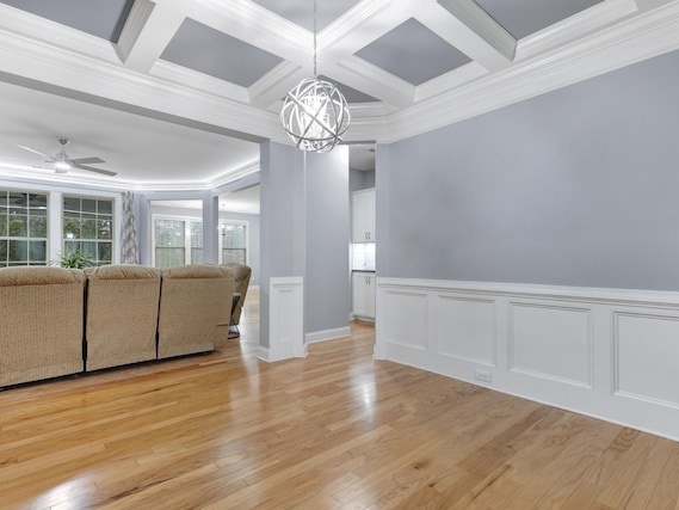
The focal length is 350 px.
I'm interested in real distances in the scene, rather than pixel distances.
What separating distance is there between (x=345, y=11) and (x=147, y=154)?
446 cm

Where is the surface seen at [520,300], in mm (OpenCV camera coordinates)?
(1438, 360, 2880)

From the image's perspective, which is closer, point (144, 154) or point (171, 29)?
point (171, 29)

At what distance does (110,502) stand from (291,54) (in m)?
2.87

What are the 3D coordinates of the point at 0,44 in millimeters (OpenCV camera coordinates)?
(-2240, -1388, 2224)

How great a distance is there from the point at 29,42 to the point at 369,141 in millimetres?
2919

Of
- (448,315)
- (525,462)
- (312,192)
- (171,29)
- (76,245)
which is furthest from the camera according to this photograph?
(76,245)

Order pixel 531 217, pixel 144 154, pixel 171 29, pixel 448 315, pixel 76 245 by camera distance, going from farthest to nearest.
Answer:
pixel 76 245
pixel 144 154
pixel 448 315
pixel 531 217
pixel 171 29

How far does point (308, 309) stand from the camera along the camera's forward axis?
180 inches

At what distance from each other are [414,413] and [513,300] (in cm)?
123

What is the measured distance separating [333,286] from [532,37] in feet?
10.9

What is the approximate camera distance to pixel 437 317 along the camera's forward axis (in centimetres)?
344

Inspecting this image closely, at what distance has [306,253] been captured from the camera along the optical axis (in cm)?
441

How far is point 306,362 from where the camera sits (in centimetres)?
368

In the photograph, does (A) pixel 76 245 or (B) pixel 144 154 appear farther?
(A) pixel 76 245

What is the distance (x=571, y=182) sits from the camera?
104 inches

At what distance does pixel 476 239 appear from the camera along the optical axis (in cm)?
315

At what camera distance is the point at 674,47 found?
7.41ft

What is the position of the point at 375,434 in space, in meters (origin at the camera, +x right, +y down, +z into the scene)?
(0.22, 1.10, 2.18)

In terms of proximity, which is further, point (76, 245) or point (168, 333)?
point (76, 245)

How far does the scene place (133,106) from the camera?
286 centimetres

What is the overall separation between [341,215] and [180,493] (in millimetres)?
3789

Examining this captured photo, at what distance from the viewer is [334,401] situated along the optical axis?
105 inches
